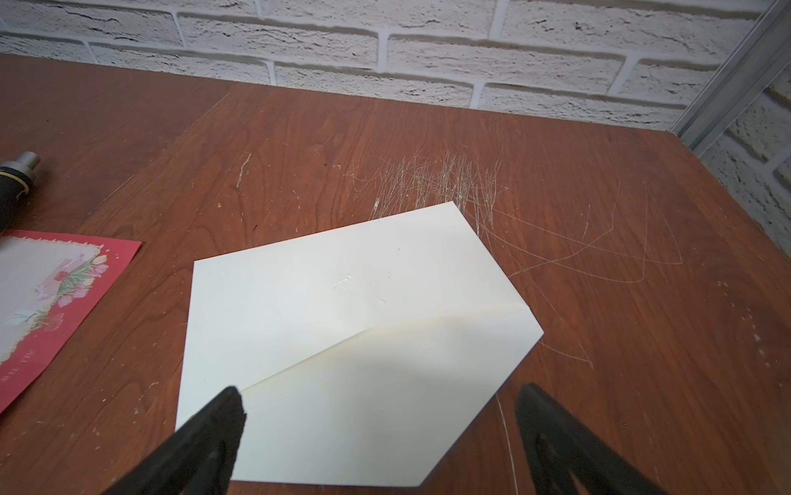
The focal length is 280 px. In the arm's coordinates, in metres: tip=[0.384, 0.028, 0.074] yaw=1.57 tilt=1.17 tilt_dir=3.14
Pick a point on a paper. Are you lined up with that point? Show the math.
Paper: pixel (369, 327)
Going straight down, the gripper lands at: (375, 432)
Gap right in the picture ≈ -0.004 m
Gap up in the picture ≈ 0.055 m
Picture right, in the arm's axes = (cos(yaw), sin(yaw)) = (cos(1.57), sin(1.57)) = (0.001, 1.000)
Picture up, in the arm's axes = (-sin(yaw), cos(yaw)) = (-1.000, 0.001)
Move = gap right * picture right + gap up * picture up = -0.004 * (0.001, 1.000) + 0.055 * (-1.000, 0.001) = (-0.055, -0.004) m
Target = tip + move = (0.384, 0.028) + (-0.055, -0.004) = (0.329, 0.024) m
Distance to move = sqrt((-0.055)^2 + (-0.004)^2) = 0.055 m
Lined up (within 0.02 m)? 0.055 >= 0.02, so no
